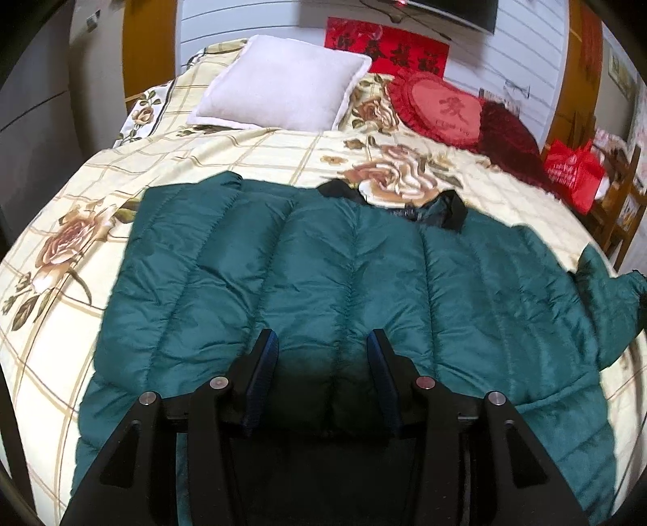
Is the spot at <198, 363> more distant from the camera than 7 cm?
Yes.

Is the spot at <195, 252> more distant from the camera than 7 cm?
Yes.

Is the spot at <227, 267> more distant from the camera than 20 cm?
No.

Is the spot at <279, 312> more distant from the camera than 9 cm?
Yes.

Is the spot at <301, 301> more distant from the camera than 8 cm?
Yes.

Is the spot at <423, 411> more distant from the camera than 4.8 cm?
Yes.

